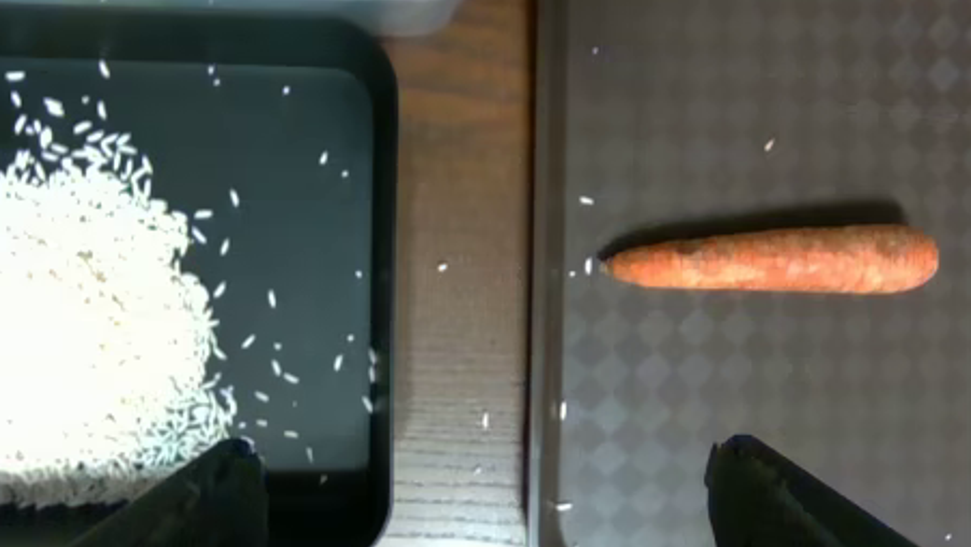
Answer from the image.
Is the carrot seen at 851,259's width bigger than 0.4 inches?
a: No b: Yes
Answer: b: Yes
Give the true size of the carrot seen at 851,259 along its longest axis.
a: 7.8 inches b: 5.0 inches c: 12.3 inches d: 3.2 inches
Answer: b: 5.0 inches
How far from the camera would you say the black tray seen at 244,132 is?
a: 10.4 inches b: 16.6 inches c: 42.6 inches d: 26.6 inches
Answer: a: 10.4 inches
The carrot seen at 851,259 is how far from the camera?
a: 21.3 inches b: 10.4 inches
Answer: b: 10.4 inches
